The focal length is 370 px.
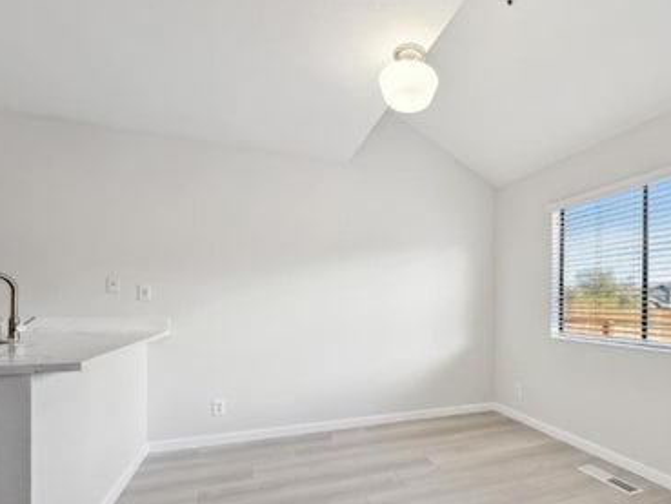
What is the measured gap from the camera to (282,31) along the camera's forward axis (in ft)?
6.69

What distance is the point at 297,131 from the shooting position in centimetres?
294

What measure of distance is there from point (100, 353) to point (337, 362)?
6.44 feet

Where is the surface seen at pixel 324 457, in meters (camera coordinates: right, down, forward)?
(-0.04, 1.50, 2.53)

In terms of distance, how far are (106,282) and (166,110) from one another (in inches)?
49.2

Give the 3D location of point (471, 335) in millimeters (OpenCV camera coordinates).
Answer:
(1445, 878, 3470)

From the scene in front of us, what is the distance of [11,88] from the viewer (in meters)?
2.66

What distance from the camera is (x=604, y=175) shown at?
251 centimetres

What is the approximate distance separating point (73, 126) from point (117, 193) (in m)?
0.50

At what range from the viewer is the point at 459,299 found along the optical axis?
3.48 meters

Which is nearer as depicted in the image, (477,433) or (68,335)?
(68,335)

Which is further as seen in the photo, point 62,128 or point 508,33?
point 62,128

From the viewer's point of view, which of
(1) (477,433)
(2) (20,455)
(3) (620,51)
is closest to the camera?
(2) (20,455)

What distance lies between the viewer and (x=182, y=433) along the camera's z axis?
2859 mm

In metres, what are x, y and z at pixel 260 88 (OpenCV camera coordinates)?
(-0.39, -0.96, 2.49)

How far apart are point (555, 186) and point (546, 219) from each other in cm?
28

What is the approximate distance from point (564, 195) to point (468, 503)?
2.46 metres

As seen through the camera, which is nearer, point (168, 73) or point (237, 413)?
point (168, 73)

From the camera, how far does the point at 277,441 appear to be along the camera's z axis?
2896mm

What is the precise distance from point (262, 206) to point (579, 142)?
256 cm

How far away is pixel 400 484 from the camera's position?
6.76 ft

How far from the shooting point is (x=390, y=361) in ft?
10.7

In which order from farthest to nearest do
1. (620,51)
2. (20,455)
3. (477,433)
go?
(477,433), (620,51), (20,455)
